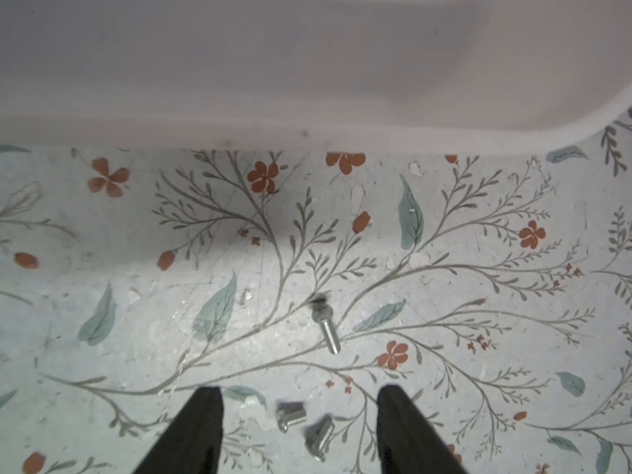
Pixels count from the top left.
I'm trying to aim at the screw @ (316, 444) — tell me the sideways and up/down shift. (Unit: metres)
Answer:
0.005 right and 0.074 down
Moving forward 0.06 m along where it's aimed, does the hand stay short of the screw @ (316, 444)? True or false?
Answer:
False
